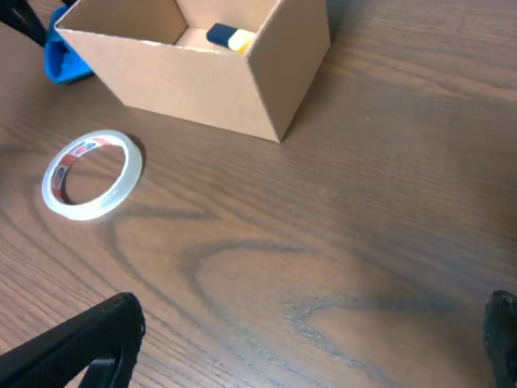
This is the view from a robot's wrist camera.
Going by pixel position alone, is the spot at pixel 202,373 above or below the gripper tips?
below
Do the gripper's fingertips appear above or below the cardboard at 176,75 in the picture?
below
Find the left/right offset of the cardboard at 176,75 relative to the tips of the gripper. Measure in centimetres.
11.1 to the left
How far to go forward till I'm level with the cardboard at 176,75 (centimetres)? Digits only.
22.5
